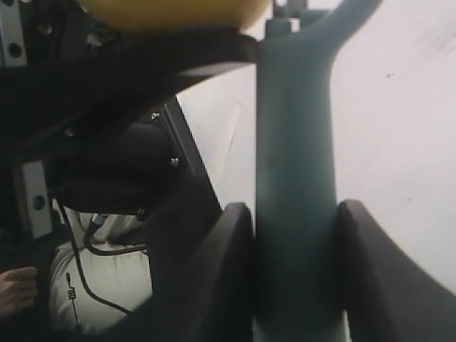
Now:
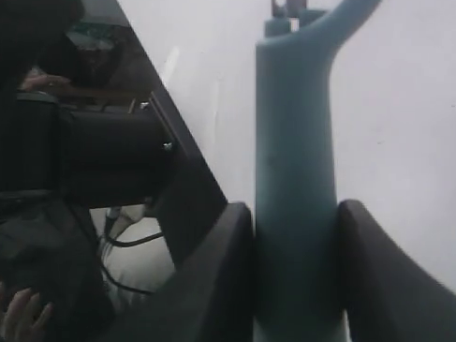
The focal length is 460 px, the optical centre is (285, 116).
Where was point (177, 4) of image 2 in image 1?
hidden
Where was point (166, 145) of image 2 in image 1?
[172, 160]
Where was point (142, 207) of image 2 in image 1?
[133, 218]
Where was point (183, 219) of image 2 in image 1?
[177, 236]
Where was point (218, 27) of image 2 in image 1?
hidden
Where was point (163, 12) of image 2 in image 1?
hidden
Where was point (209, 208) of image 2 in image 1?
[207, 230]
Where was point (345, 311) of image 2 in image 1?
on the gripper
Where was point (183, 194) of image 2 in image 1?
[182, 211]
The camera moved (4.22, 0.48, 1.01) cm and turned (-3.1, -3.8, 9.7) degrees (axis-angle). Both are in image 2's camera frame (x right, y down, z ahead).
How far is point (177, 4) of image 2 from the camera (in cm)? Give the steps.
Match in image 1: hidden, so can't triangulate
Depth by eye ≈ 49.4 cm
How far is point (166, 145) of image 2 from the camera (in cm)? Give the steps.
Match in image 1: (172, 160)
Lens distortion: small
Corrected for the turn = (172, 160) rotated by (3.1, 3.8, -9.7) degrees = (211, 150)
Disparity in x = 211 - 166 = 45 px
Pixels from centre = 211 - 285 = -74 px
Depth = (focal length · move right - pixels from centre · move ahead) / disparity = (460 · 4.22 - (-74) · 1.01) / 45 = (1941.2 - (-74.74)) / 45 = 2015.94 / 45 = 44.8 cm
